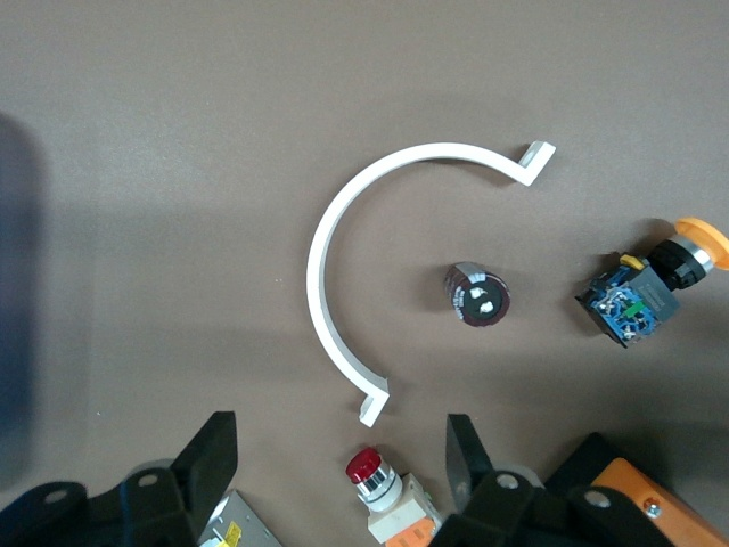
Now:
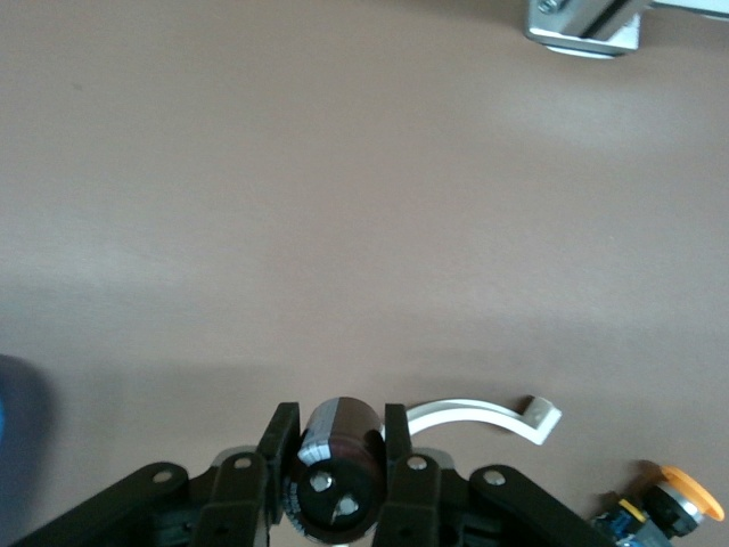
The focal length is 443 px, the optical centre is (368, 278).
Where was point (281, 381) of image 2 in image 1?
[254, 127]
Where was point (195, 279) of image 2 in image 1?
[157, 16]
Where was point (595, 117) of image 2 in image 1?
out of view
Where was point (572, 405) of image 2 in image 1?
[576, 154]
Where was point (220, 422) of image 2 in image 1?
[195, 170]
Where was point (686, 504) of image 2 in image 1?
[698, 252]
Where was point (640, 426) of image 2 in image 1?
[657, 181]
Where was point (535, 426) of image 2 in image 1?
[525, 165]
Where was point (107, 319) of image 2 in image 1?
[74, 64]
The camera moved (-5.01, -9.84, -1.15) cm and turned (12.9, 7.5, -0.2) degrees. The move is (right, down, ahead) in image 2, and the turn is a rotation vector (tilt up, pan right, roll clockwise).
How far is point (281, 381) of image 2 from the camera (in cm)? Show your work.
In image 1: (254, 127)
Lens distortion: small
With the camera's turn undone = (254, 127) rotated by (-12.9, -7.5, 0.2) degrees = (197, 228)
Disparity in y = 228 − 381 = -153 px
Pixels from centre = 228 − 278 = -50 px
Depth = (focal length × move down − pixels from centre × move ahead) ÷ disparity = (443 × (-9.84) − (-50) × (-1.15)) ÷ (-153) = (-4359.12 − 57.5) ÷ (-153) = -4416.62 ÷ (-153) = 28.9 cm
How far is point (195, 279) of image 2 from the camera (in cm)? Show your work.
In image 1: (157, 16)
Lens distortion: small
With the camera's turn undone = (157, 16) rotated by (-12.9, -7.5, 0.2) degrees = (108, 123)
Disparity in y = 123 − 279 = -156 px
Pixels from centre = 123 − 278 = -155 px
Depth = (focal length × move down − pixels from centre × move ahead) ÷ disparity = (443 × (-9.84) − (-155) × (-1.15)) ÷ (-156) = (-4359.12 − 178.25) ÷ (-156) = -4537.37 ÷ (-156) = 29.1 cm
